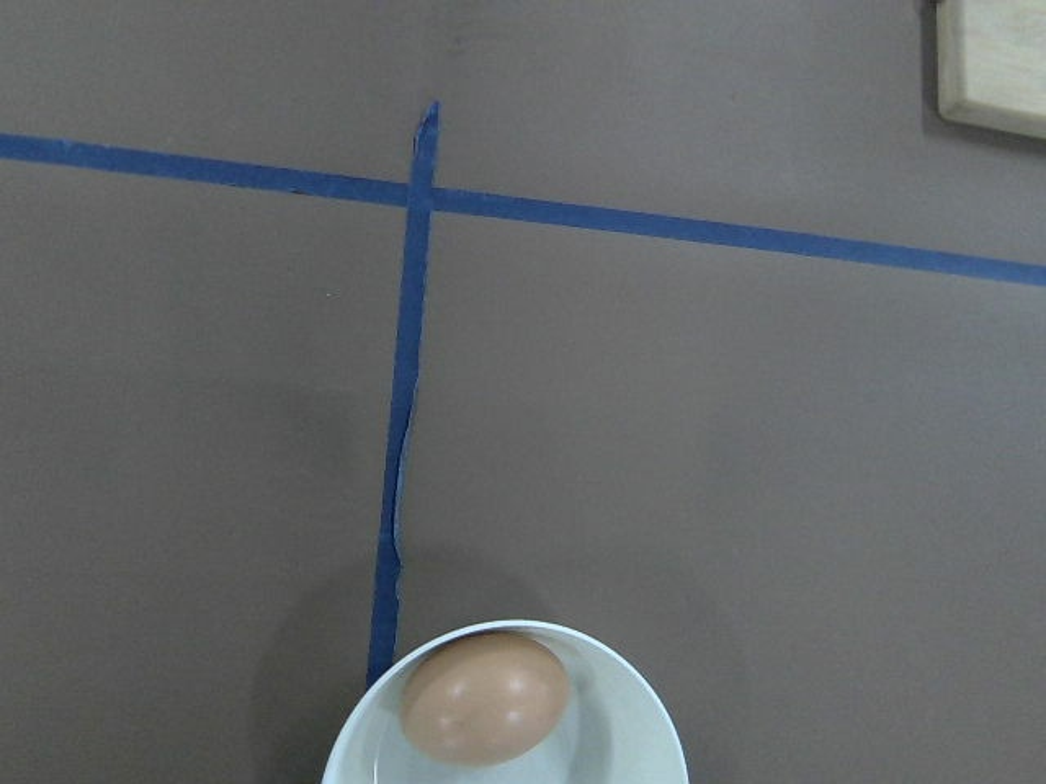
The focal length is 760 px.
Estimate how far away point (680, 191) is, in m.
0.331
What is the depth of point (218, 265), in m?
0.293
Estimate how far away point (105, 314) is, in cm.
28.4
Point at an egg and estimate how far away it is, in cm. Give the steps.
Location: (487, 694)
Edge pixels: (402, 699), (567, 699)
Span in pixels = 567 - 402 = 165 px
Real span: about 5.6 cm
Distance = focal length * real span / span in pixels = 760 * 5.6 / 165 = 25.8 cm
